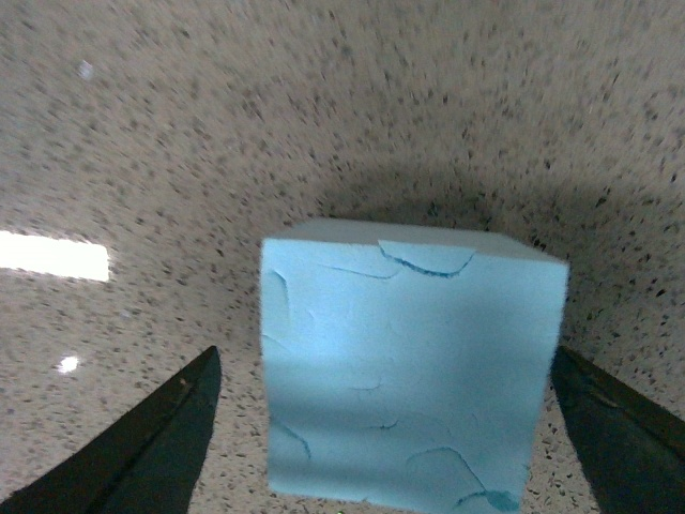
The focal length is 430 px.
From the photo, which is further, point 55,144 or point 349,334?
point 55,144

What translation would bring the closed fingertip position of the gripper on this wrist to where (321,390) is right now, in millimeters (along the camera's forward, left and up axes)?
(-12, 12, -4)

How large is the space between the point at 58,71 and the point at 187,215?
6.8 cm

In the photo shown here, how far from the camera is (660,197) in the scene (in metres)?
0.12

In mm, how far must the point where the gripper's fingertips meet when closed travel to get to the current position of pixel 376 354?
16

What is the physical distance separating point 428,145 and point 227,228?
0.07 m

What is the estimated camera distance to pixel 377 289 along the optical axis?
8.3 cm

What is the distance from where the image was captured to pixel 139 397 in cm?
16.5

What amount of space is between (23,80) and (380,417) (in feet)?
0.55

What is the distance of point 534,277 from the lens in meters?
0.08

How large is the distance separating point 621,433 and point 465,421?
27 mm

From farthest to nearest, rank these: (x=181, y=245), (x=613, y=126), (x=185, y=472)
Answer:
1. (x=181, y=245)
2. (x=613, y=126)
3. (x=185, y=472)

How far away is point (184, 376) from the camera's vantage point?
3.45 inches

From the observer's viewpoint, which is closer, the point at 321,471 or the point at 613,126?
the point at 321,471

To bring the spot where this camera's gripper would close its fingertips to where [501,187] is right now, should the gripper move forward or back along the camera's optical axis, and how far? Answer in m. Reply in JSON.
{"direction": "forward", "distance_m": 0.031}

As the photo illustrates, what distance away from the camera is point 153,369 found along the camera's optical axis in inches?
6.38

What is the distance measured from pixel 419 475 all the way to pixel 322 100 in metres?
0.11

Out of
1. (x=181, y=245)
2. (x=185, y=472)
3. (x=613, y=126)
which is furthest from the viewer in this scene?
(x=181, y=245)

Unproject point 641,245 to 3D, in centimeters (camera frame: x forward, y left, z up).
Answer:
(12.8, -9.0, 0.5)

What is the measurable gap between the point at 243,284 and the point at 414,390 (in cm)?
8.3

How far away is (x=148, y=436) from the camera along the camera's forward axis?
2.81 inches

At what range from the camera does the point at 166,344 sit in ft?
0.52

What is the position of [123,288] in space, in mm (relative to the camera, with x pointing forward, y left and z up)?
(158, 82, -10)

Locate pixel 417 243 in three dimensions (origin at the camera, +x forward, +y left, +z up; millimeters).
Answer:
(84, -15, 4)

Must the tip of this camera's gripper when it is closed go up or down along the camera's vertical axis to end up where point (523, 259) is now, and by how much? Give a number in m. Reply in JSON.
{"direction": "up", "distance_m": 0.023}

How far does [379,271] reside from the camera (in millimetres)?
83

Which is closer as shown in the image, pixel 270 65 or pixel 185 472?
pixel 185 472
